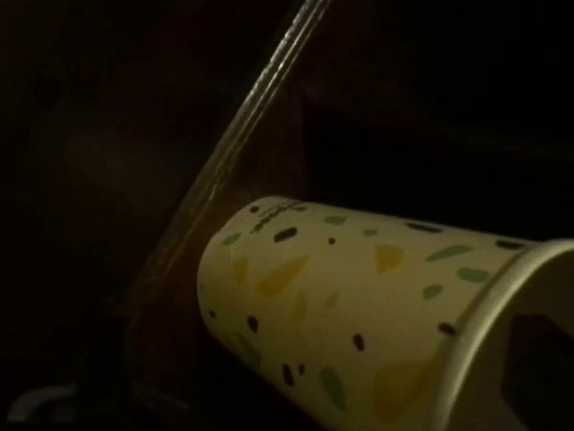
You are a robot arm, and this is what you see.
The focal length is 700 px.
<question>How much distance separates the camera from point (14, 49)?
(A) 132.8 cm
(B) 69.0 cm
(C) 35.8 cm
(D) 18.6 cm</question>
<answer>D</answer>
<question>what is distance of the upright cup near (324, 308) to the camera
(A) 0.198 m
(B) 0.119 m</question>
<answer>A</answer>
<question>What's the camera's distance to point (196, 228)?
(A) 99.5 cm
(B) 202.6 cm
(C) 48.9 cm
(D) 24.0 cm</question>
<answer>D</answer>
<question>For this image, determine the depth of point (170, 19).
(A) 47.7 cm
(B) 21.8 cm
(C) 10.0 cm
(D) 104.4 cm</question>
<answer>B</answer>
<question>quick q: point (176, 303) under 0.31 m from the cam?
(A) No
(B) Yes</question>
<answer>B</answer>
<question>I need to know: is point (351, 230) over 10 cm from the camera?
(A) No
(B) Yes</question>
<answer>B</answer>
